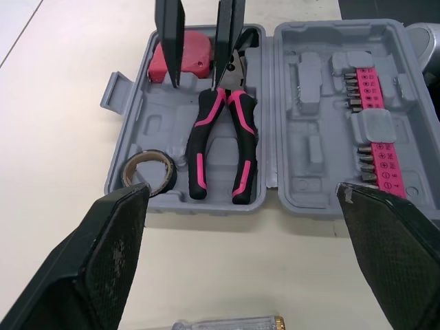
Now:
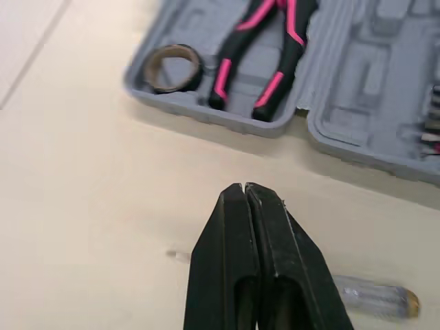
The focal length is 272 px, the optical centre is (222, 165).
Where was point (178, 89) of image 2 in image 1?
[159, 191]
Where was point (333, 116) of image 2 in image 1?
[295, 184]
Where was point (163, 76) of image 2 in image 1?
[138, 180]
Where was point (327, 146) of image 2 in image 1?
[301, 213]
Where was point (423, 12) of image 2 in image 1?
[330, 93]
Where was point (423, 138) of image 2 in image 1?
[364, 188]
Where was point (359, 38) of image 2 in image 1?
[292, 119]
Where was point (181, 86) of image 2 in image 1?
[161, 188]
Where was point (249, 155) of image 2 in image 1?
[237, 234]
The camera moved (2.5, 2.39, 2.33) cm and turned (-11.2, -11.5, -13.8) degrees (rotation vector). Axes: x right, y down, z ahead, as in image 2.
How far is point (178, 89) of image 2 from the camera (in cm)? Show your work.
In image 1: (159, 191)
Lens distortion: small
With the camera's turn undone = (159, 191) rotated by (11.2, 11.5, 13.8) degrees = (216, 129)
Shift in y = 129 - 89 = 40 px
Pixels from centre = 129 - 165 = -36 px
Depth = (focal length * move down - pixels from centre * move ahead) / shift = (272 * 2.39 - (-36) * 2.33) / 40 = (650.08 - (-83.88)) / 40 = 733.96 / 40 = 18.3 cm
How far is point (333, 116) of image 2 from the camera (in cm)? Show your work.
In image 1: (295, 184)
Lens distortion: small
With the camera's turn undone = (295, 184) rotated by (11.2, 11.5, 13.8) degrees = (356, 156)
Shift in y = 156 - 116 = 40 px
Pixels from centre = 156 - 165 = -9 px
Depth = (focal length * move down - pixels from centre * move ahead) / shift = (272 * 2.39 - (-9) * 2.33) / 40 = (650.08 - (-20.97)) / 40 = 671.05 / 40 = 16.8 cm
